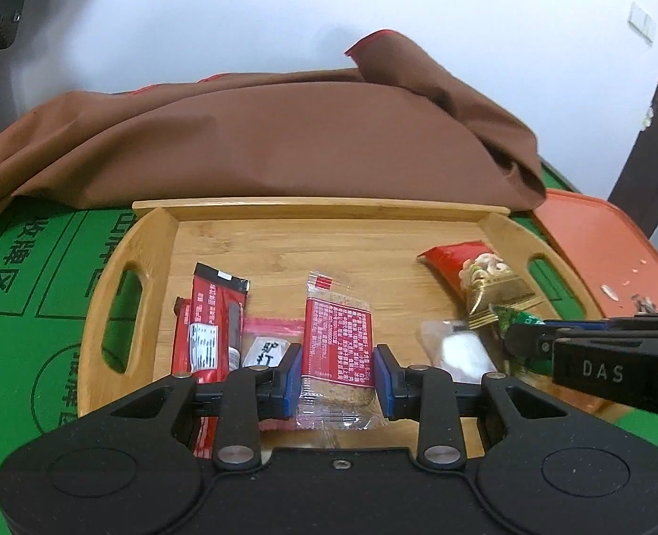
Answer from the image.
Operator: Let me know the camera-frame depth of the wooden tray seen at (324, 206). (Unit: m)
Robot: 0.305m
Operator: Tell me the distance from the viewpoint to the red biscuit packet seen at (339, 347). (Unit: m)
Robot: 0.157m
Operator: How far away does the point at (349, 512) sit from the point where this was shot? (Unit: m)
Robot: 0.046m
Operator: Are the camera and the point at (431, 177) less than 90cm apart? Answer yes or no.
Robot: yes
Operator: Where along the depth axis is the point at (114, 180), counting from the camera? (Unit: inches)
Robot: 11.3in
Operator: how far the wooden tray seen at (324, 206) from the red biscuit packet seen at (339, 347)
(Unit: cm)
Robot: 17.3cm
